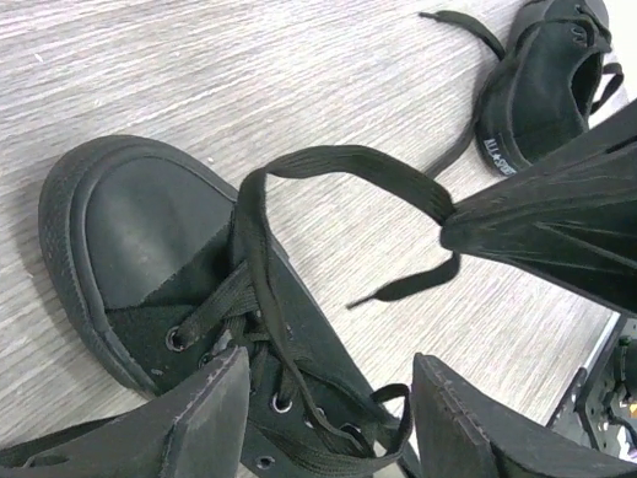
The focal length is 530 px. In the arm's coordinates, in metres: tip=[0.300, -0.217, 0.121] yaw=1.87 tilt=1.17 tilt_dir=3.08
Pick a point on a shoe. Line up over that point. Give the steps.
Shoe: at (173, 275)
Going straight down, the gripper lands at: (168, 369)
Error right in the image ≈ -0.020 m
Error up in the image ≈ 0.031 m
Image right, in the arm's axes = (cos(yaw), sin(yaw)) = (cos(1.87), sin(1.87)) = (-0.295, 0.956)
Image up, in the arm's axes = (-sin(yaw), cos(yaw)) = (-0.956, -0.295)
Move = error right · image right + error up · image up = -0.020 · (-0.295, 0.956) + 0.031 · (-0.956, -0.295) = (-0.024, -0.028) m
Target = tip + move = (0.300, -0.217) + (-0.024, -0.028) = (0.276, -0.245) m
Length of the move = √((-0.024)² + (-0.028)²) = 0.037 m
Lined up already (within 0.02 m)? 0.037 ≥ 0.02, so no
